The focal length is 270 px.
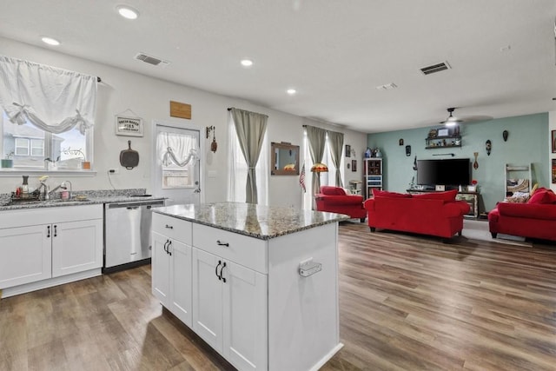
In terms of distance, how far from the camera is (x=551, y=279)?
3.06m

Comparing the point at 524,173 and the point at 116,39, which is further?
the point at 524,173

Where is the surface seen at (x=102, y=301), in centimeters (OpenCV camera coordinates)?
(-167, 111, 258)

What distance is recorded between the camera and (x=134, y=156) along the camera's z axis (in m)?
3.94

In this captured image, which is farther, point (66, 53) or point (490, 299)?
point (66, 53)

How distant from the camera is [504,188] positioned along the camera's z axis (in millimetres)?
7184

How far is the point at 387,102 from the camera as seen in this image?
5.68m

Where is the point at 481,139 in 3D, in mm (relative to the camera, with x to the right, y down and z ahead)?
(5704, -1289, 7559)

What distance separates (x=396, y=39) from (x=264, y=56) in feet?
5.17

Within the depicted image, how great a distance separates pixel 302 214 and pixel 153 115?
3.29 m

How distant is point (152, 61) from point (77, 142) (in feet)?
4.74

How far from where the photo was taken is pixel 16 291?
2744 mm

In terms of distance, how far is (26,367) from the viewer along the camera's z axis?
1699 mm

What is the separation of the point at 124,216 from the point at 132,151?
41.3 inches

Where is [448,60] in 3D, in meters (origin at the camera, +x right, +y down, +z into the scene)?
(2.27, -1.66, 3.59)

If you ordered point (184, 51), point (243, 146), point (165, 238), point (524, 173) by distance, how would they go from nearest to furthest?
1. point (165, 238)
2. point (184, 51)
3. point (243, 146)
4. point (524, 173)

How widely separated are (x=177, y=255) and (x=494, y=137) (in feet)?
28.6

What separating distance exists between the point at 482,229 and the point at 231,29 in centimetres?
617

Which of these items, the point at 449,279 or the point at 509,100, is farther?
the point at 509,100

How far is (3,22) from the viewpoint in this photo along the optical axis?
2715 mm

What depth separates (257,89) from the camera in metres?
4.75

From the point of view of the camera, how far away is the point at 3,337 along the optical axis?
201cm

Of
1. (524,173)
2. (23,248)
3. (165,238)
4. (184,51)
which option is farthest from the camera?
(524,173)
